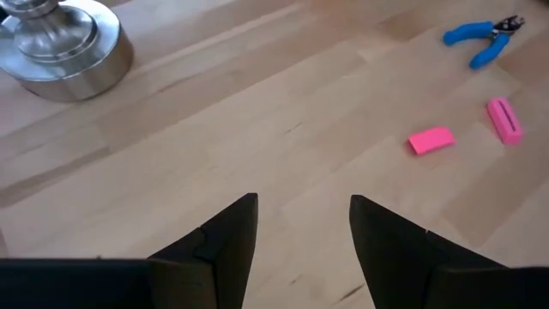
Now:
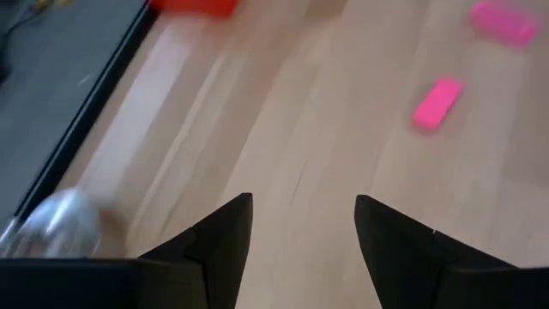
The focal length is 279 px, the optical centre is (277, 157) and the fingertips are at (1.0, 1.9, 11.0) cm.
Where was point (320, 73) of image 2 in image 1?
[361, 68]
